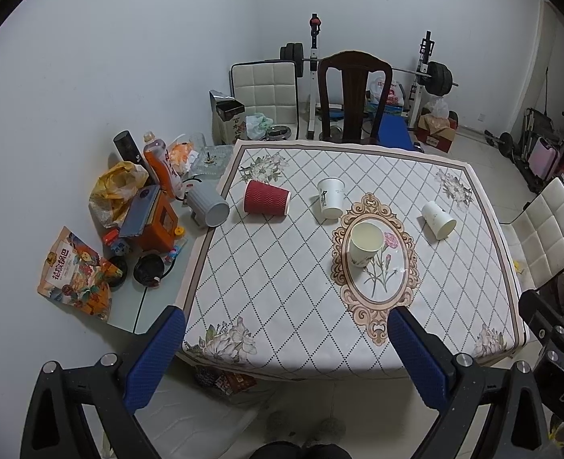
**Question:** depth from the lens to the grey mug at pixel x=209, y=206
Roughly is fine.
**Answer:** 59 cm

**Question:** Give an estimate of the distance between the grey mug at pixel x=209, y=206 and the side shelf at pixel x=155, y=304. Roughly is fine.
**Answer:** 28 cm

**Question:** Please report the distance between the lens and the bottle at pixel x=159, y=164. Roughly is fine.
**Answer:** 62 cm

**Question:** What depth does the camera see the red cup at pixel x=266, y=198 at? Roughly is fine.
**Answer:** 61 cm

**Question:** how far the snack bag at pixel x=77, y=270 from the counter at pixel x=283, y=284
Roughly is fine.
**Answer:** 50 cm

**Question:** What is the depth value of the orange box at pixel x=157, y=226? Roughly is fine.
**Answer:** 54 cm

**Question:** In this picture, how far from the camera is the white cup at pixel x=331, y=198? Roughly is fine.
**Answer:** 61 cm

